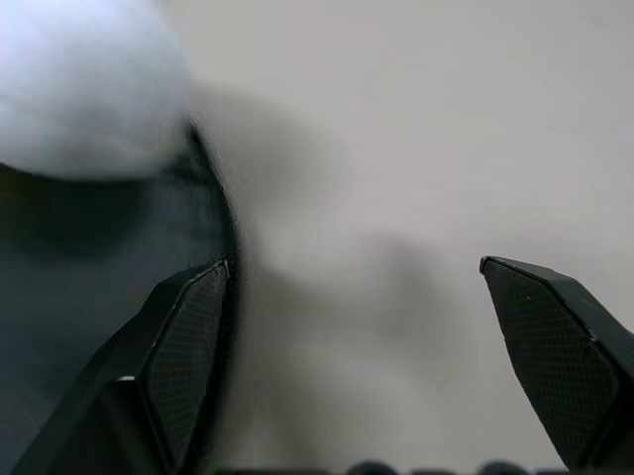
[request] How much is the distance from pixel (180, 251) to pixel (290, 322)?
A. 42 millimeters
B. 20 millimeters
[reply] A
[request] distance pixel (330, 181) and pixel (273, 289)
A. 78 millimeters
B. 51 millimeters
[reply] B
[request] what is distance of pixel (290, 322) to the camera
A. 39 millimeters
B. 70 millimeters
C. 127 millimeters
D. 22 millimeters
[reply] C
[request] Which of pixel (339, 385) or pixel (330, 181) is the shorter distance from the camera?
A. pixel (339, 385)
B. pixel (330, 181)
[reply] A
[request] Need depth of pixel (273, 289) from the camera.
A. 132 millimeters
B. 264 millimeters
[reply] A
[request] how much further back is pixel (303, 154) compared to pixel (332, 288)
A. 23 millimeters
B. 49 millimeters
C. 5 millimeters
D. 10 millimeters
[reply] A
[request] Estimate depth: pixel (180, 251).
A. 126 millimeters
B. 36 millimeters
C. 67 millimeters
[reply] A
[request] Based on this photo, what's the distance between pixel (303, 154) and pixel (339, 385)?
A. 89 millimeters
B. 61 millimeters
C. 130 millimeters
[reply] A
